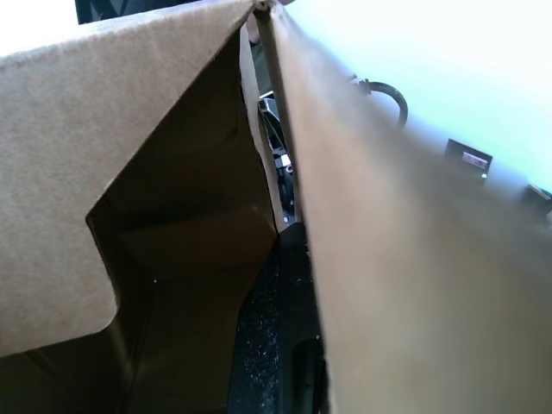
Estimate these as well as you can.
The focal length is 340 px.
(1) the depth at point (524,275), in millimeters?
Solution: roughly 82 millimeters
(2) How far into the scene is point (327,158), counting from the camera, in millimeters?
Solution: roughly 74 millimeters
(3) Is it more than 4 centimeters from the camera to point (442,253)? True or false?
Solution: true
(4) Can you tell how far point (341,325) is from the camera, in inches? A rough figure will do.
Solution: roughly 3 inches
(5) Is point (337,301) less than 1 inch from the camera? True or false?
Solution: false
